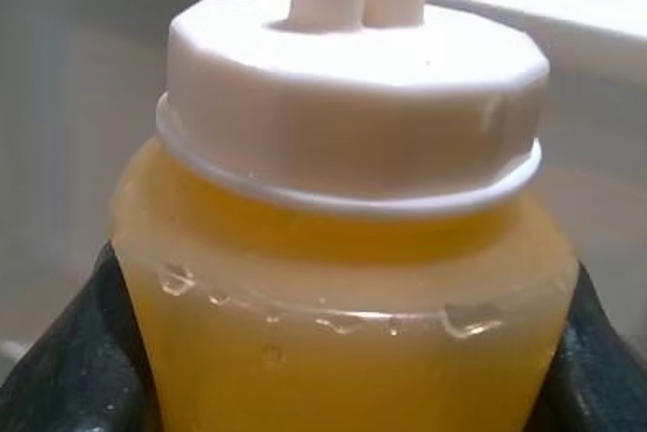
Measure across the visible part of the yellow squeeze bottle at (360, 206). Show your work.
Actual size ≈ 4.0 cm
Edges: (113, 242), (526, 183)
Apparent size = √((526 - 113)² + (242 - 183)²) = 417 px
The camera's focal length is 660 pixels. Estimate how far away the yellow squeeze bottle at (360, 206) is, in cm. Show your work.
Depth = focal length · actual size / apparent size = 660 · 4.0 / 417 = 6.3 cm
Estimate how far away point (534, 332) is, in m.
0.06
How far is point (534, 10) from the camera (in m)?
0.13
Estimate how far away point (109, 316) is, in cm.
6.3
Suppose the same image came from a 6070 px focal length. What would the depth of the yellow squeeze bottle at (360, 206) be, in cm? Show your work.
Depth = focal length · actual size / apparent size = 6070 · 4.0 / 417 = 58.2 cm
